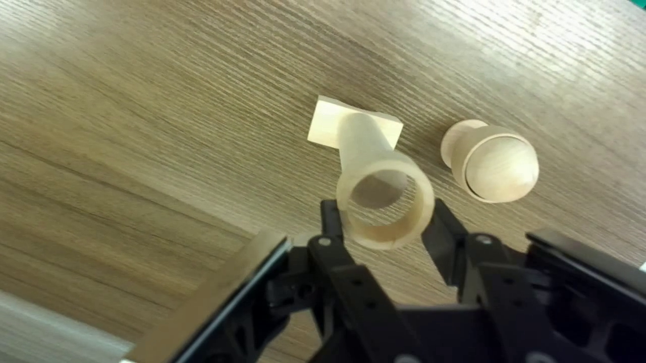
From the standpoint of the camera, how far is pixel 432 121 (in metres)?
0.283

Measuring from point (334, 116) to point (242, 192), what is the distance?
0.107 meters

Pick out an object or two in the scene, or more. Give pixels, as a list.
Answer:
- wooden ring [385, 237]

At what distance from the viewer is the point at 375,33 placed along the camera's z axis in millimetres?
262

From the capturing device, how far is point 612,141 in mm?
284

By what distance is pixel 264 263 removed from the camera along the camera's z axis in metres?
0.113

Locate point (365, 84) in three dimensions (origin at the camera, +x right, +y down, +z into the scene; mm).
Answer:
(31, -73, 275)

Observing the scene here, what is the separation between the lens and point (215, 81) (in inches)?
10.93

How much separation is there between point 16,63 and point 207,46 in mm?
146

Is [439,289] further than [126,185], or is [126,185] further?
[439,289]

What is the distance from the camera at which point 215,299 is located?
3.75 inches

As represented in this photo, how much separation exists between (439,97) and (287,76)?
0.114 meters

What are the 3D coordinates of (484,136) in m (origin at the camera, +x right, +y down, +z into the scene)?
(0.099, -0.029, 0.230)

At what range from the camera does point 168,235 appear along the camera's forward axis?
326mm

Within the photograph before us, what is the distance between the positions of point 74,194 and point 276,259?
0.279 meters

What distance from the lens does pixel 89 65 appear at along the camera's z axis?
0.907 feet

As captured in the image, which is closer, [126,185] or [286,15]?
[286,15]

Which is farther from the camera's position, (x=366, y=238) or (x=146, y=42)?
(x=146, y=42)
